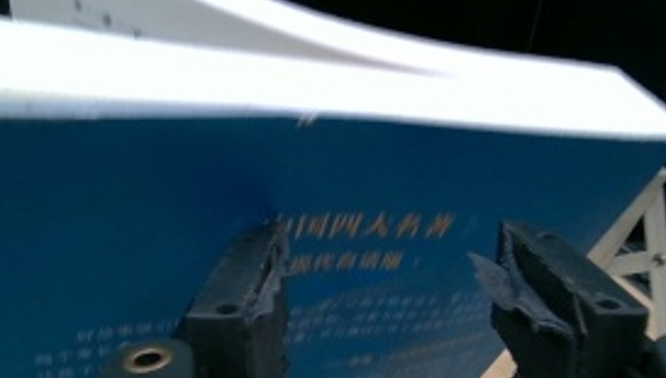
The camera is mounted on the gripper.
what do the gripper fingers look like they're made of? They look like dark plastic or rubber, with ragged bits along the inner edges.
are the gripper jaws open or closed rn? open, with a gap between
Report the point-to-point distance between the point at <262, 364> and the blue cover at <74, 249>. 0.051 m
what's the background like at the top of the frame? It's mostly black and too dark to make out the setting.
